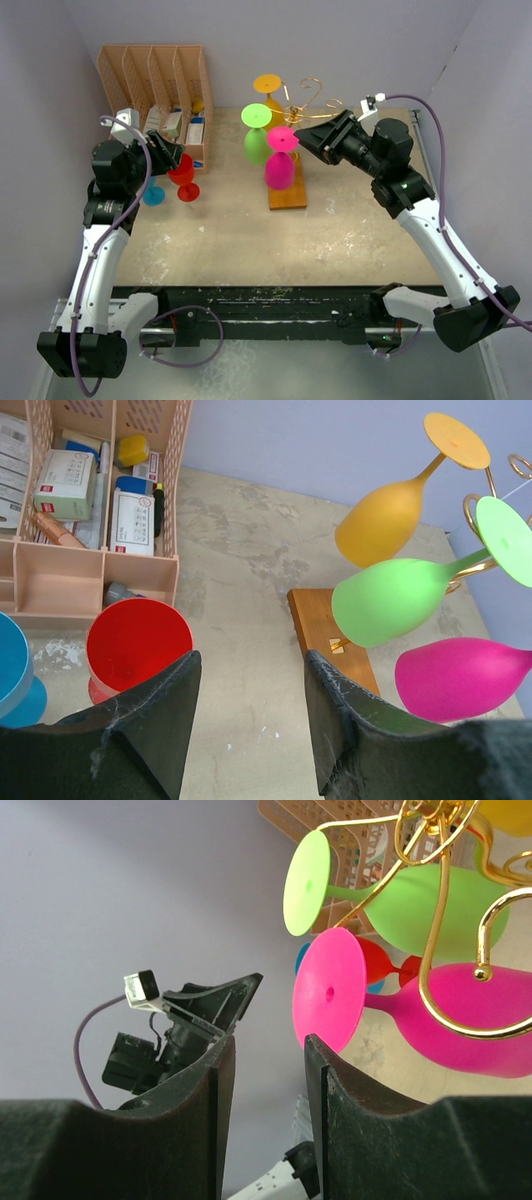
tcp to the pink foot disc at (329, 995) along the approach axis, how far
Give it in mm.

~43 millimetres

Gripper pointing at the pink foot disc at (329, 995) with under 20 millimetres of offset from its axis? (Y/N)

N

